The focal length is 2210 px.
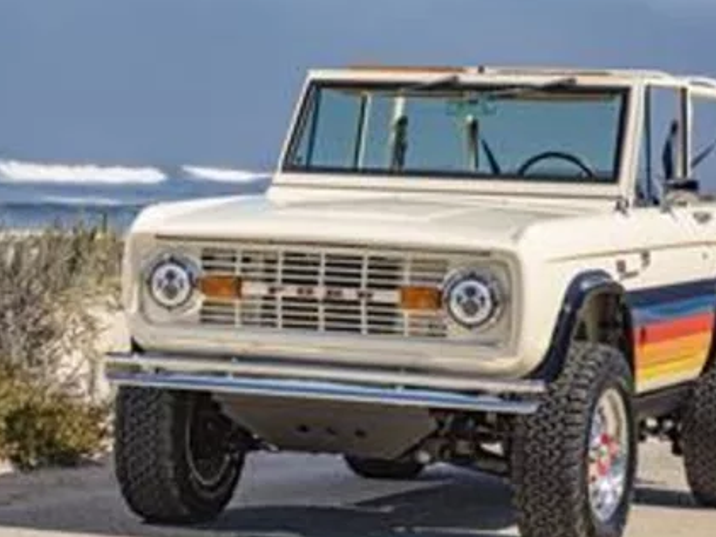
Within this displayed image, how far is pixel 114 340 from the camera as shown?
58.7 feet

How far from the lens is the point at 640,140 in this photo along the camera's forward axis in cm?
1135

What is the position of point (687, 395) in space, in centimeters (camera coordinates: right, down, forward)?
(178, 68, 1199)

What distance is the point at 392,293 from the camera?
9757 mm

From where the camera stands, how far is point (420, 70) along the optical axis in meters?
11.8

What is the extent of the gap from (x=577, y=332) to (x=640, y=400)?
3.09ft

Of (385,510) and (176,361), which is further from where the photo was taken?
(385,510)

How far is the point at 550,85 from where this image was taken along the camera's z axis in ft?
37.5

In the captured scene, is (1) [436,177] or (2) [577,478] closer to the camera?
(2) [577,478]

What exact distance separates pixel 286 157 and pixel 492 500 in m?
2.35

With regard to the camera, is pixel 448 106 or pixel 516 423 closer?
pixel 516 423

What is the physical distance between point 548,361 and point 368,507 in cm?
262

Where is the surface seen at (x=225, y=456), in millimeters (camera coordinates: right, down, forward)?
(-666, 943, 11081)

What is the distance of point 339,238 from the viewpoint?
386 inches

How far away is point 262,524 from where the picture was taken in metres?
11.2

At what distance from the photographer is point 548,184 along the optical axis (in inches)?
440

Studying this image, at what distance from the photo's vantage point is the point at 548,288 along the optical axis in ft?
31.7

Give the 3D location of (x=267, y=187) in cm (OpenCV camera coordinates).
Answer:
(-48, -43, 1172)

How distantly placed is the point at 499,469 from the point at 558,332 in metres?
0.93

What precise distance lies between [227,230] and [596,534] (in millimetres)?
2167

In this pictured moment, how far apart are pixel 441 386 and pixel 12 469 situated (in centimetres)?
390
